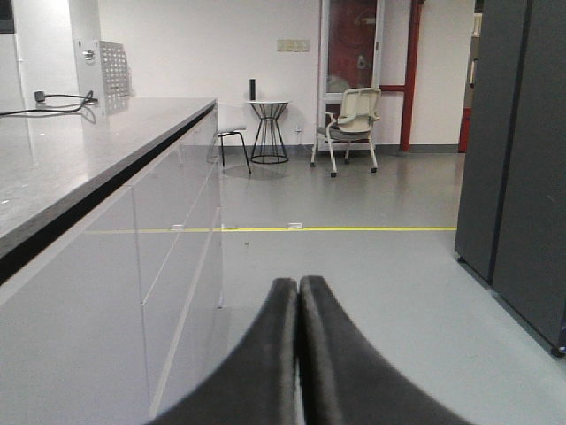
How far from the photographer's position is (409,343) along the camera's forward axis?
5.510 feet

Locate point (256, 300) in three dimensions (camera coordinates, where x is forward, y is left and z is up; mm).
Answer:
(1971, 71, -483)

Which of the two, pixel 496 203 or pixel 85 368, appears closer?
pixel 85 368

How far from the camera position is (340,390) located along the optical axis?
68mm

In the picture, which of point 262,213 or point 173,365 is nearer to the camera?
point 173,365

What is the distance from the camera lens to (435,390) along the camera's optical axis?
4.716 feet

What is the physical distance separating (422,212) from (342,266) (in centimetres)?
117.1

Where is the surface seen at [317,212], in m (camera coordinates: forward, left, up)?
(3.212, -0.332, -0.138)

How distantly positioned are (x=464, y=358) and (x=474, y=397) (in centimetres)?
20.8

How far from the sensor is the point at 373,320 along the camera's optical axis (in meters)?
1.825

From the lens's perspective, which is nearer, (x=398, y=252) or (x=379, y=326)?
(x=379, y=326)

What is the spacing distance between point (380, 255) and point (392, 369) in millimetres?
2487

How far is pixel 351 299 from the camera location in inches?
78.34

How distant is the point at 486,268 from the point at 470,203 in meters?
0.337

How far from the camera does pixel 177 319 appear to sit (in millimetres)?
924

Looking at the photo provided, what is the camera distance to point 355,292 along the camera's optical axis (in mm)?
2055

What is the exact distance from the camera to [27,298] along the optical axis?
36.6 centimetres
